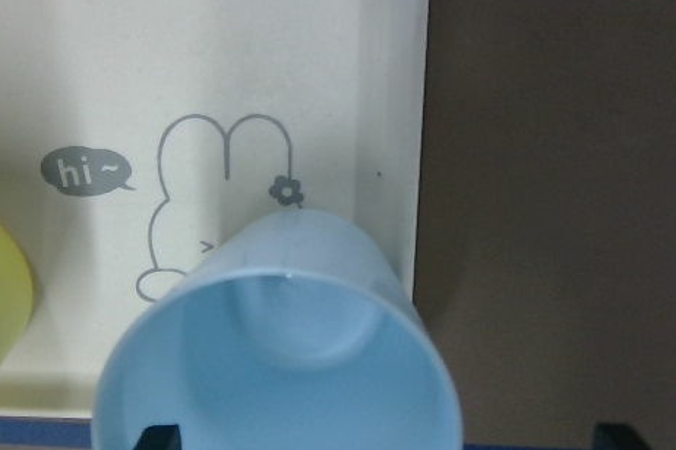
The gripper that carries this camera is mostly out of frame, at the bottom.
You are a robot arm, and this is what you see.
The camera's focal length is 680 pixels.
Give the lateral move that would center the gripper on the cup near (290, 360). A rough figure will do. From here, 3 cm to the left.
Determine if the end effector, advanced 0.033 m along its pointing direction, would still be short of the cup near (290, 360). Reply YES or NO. YES.
